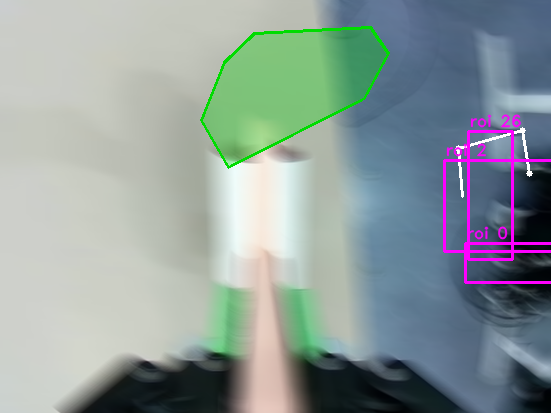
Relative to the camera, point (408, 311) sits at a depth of 4 feet.
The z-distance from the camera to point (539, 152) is 4 feet.
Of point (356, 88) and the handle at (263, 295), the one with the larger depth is point (356, 88).
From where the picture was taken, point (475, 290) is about 4 feet away.
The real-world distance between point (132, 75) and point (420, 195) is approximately 3 feet.
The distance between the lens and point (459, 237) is 4 feet.
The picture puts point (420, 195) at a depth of 4 feet.
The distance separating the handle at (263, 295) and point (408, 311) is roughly 4 feet.
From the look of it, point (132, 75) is 1 foot from the camera.
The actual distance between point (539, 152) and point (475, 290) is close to 2 feet.
